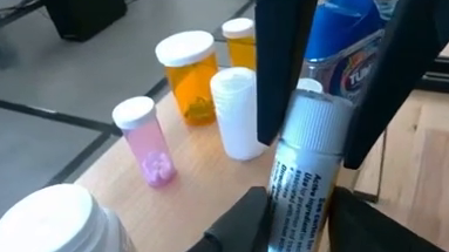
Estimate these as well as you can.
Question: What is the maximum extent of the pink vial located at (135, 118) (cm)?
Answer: Estimated 6.5 cm.

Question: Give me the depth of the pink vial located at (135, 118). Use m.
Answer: Maybe 0.237 m.

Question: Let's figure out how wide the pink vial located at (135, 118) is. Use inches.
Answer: My estimate is 0.9 in.

